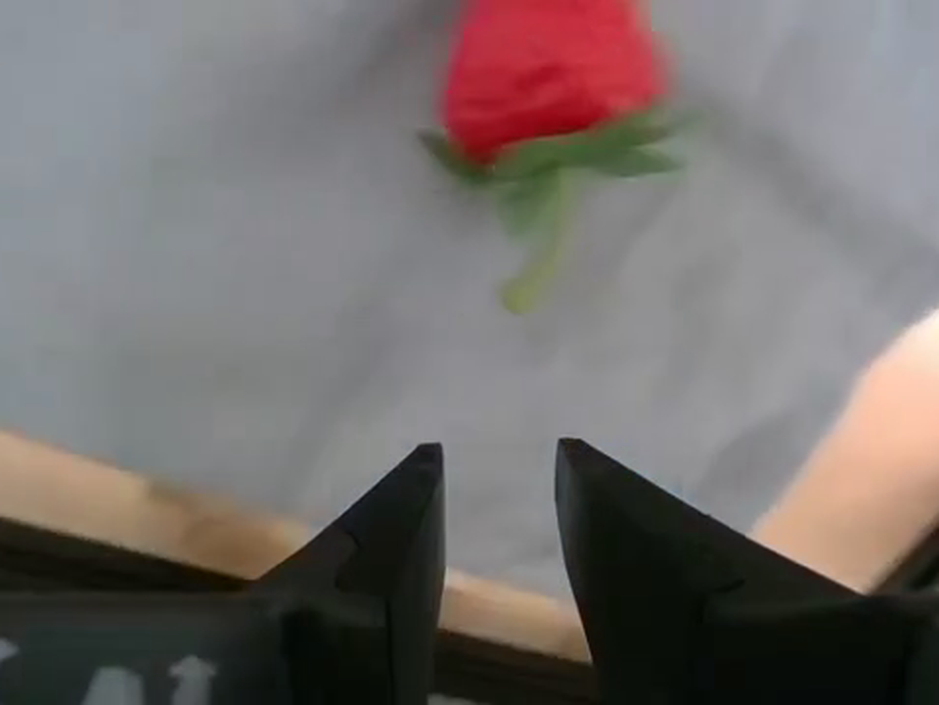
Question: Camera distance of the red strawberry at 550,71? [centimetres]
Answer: about 9.2 centimetres

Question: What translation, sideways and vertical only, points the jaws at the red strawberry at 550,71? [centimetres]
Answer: right: 0.6 centimetres / up: 6.3 centimetres

